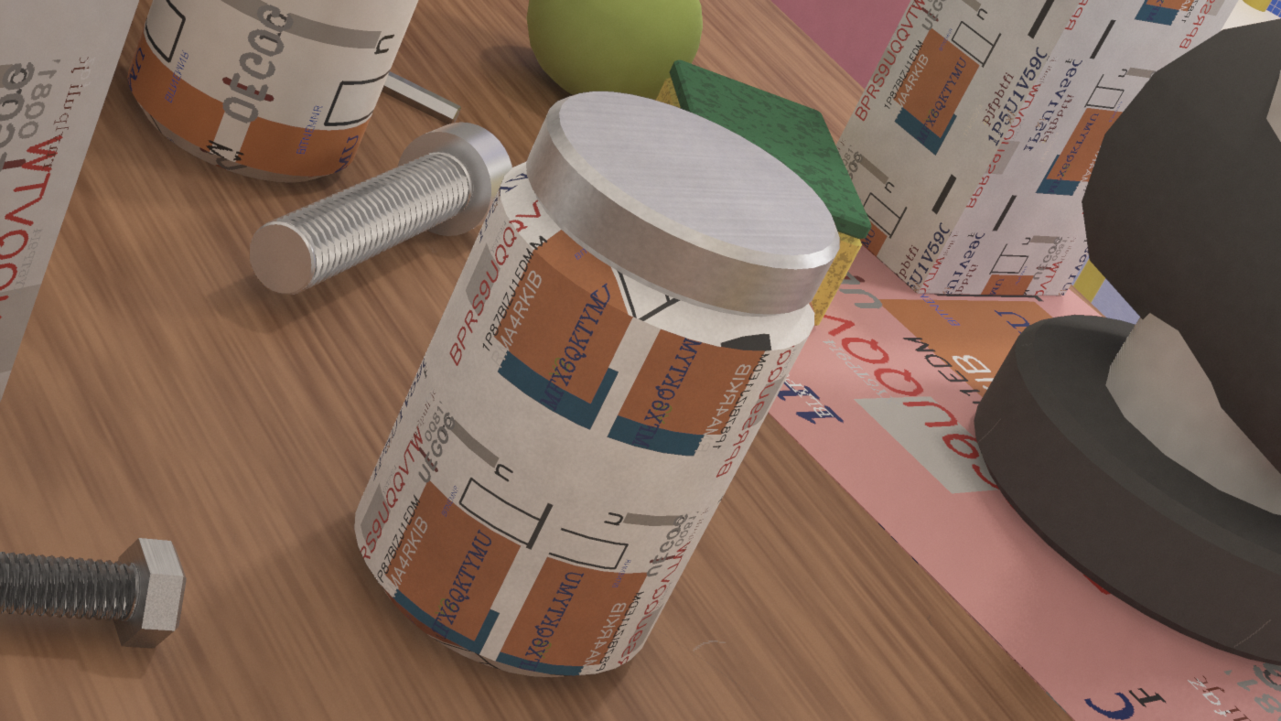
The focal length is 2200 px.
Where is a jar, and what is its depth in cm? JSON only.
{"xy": [593, 385], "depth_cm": 43.8}
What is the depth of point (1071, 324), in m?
0.70
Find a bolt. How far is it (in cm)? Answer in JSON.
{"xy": [384, 209], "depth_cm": 59.2}
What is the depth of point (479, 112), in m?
0.74
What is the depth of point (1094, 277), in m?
2.51
